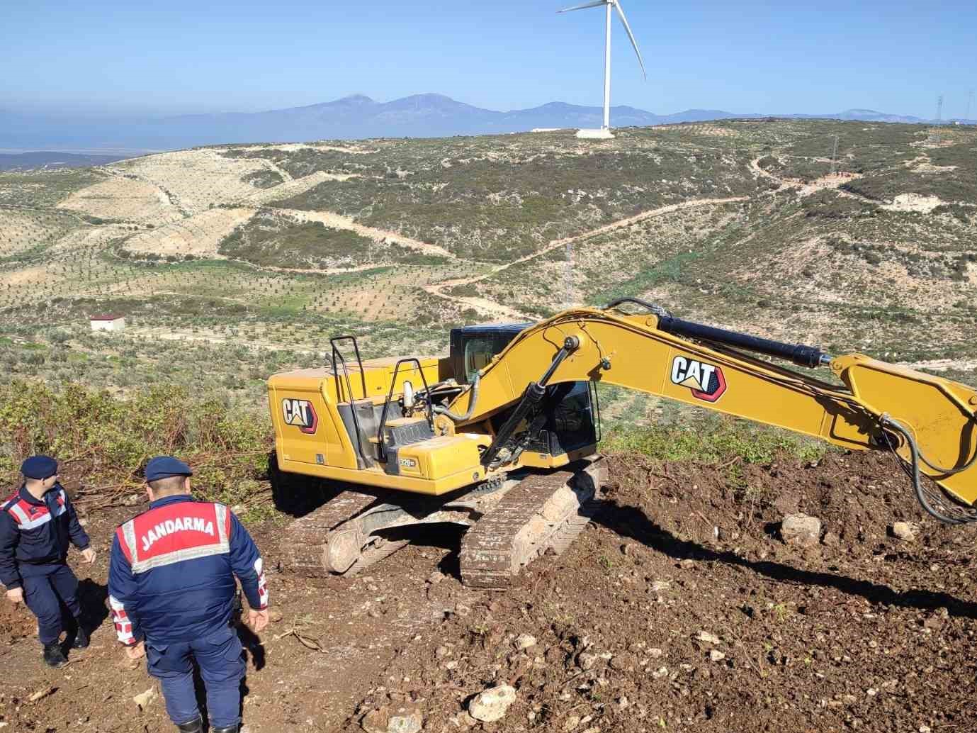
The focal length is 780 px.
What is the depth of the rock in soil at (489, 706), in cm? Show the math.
Edges: (469, 715), (516, 691)
Real size: about 38.5 cm
Apparent size = sqrt((516 - 469)^2 + (715 - 691)^2) = 53 px
Depth = focal length * real size / apparent size = 780 * 38.5 / 53 = 566.6 cm
